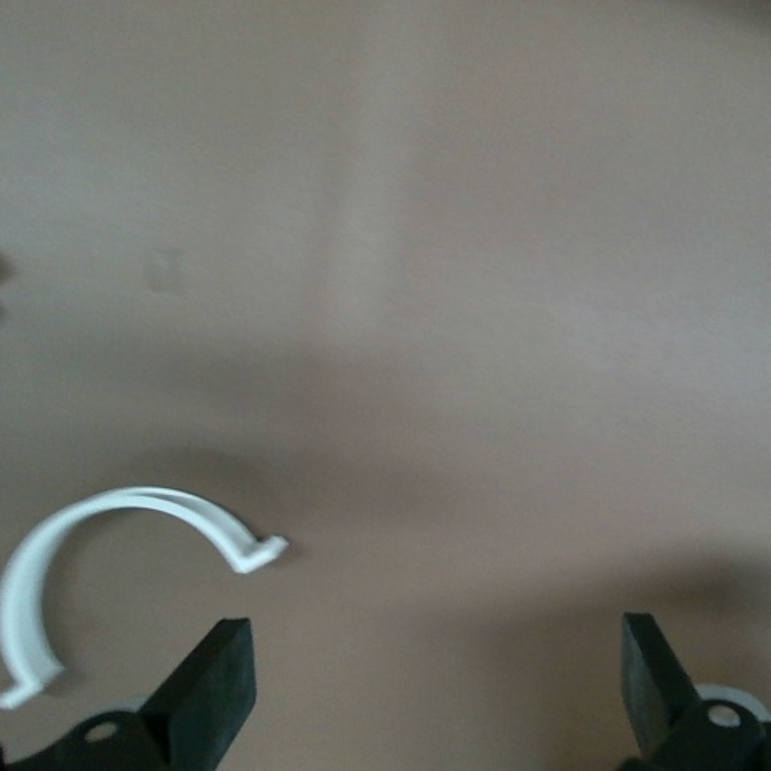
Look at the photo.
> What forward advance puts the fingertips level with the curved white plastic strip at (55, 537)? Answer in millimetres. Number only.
234
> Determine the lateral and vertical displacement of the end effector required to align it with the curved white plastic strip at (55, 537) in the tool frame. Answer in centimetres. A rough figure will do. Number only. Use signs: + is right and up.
(-27, -5)
